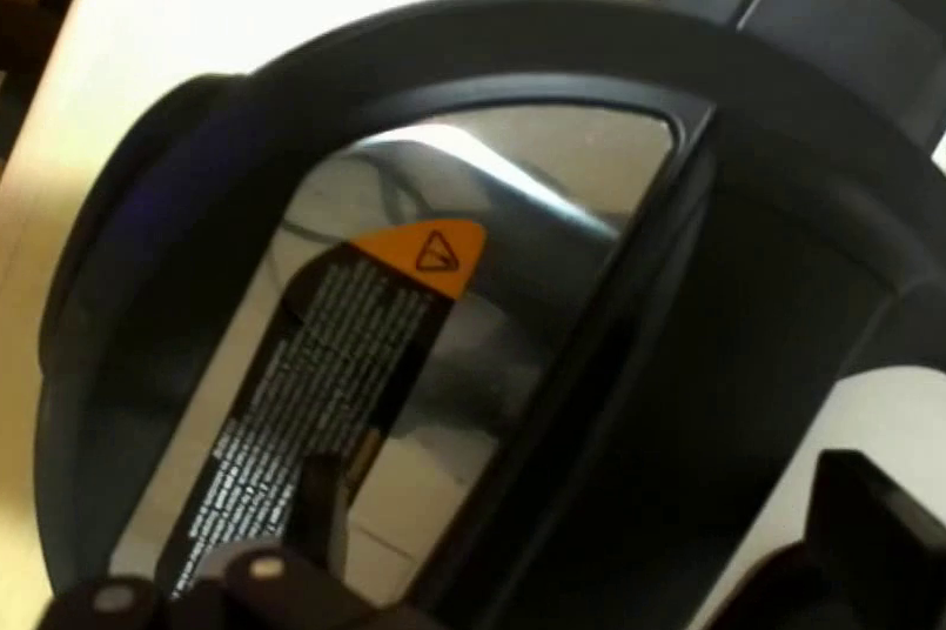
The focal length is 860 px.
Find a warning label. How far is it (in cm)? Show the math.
Position in the image: (346, 347)
Opposite edges: (249, 367), (383, 437)
Span in the image = √((383 − 249)² + (437 − 367)²) = 151 px
Physical span ≈ 3.5 cm
Distance = focal length × physical span / span in the image = 860 × 3.5 / 151 = 19.9 cm
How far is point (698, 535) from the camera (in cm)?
17.9
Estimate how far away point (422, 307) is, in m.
0.192
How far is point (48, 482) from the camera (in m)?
0.225
